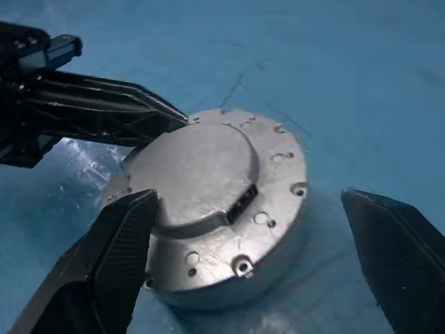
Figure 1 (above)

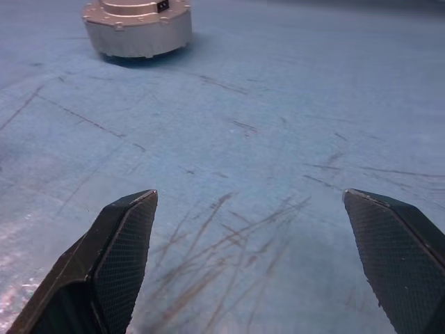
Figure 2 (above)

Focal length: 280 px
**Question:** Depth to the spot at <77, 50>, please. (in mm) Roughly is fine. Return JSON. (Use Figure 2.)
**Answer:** {"answer_mm": 265}

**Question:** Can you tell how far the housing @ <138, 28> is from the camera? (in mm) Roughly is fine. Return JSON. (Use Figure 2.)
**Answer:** {"answer_mm": 219}

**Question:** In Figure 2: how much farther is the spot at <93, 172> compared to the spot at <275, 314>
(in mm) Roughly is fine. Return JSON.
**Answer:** {"answer_mm": 50}

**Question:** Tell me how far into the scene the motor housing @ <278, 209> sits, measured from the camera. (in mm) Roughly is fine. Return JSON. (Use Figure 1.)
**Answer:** {"answer_mm": 96}

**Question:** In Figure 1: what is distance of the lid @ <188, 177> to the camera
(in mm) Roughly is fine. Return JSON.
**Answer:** {"answer_mm": 110}

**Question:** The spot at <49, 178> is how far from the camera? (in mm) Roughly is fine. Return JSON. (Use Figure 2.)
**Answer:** {"answer_mm": 146}

